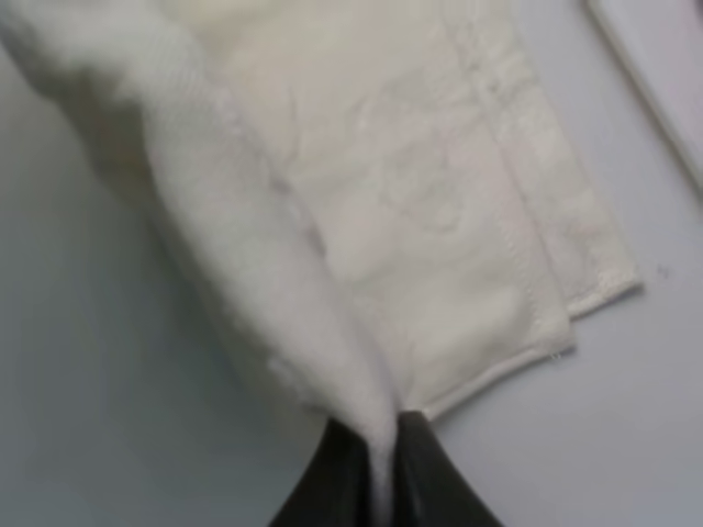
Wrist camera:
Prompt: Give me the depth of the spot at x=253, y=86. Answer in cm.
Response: Approximately 22.7 centimetres

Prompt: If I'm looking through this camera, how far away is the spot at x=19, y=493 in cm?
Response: Approximately 21.5 centimetres

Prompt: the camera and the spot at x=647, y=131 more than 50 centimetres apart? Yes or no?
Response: No

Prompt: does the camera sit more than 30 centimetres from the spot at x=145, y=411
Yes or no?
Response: No

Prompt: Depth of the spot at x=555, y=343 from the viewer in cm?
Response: Approximately 24.0 centimetres

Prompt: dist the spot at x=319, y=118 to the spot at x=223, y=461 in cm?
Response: Approximately 12.2 centimetres

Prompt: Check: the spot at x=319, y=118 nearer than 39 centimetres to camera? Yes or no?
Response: Yes

